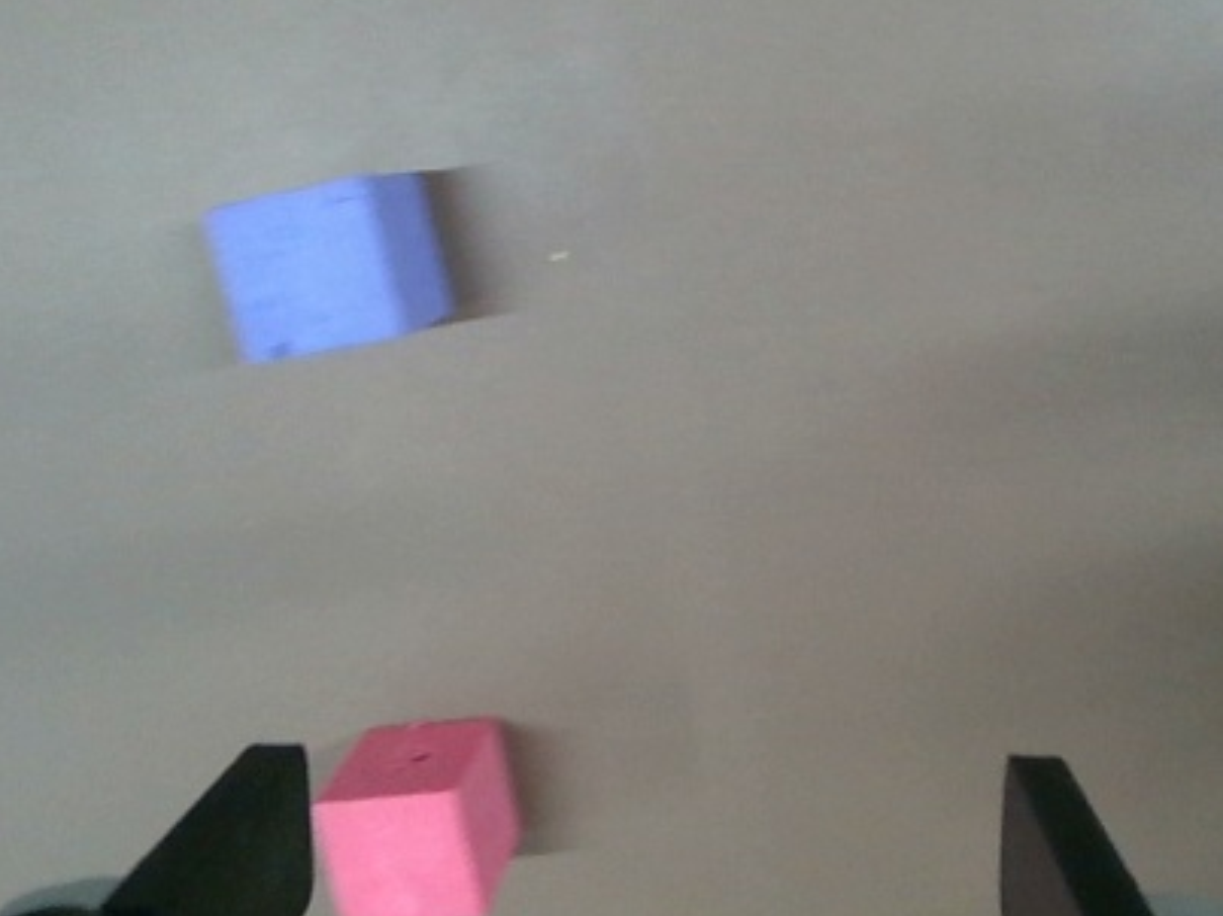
1. Tell me the width of the purple-blue cube located at x=329, y=265 in the real world. (Unit: millimeters) Reply in plain English.
Something like 58 mm.
2. What's the distance from my viewpoint to the red-pink block located at x=414, y=817, in millimeters? Reply in plain English.
About 464 mm from the camera.
3. How far are the purple-blue cube located at x=329, y=265 and the red-pink block located at x=414, y=817 from each other, in millimeters? Reply in plain English.
Roughly 220 mm in a straight line.
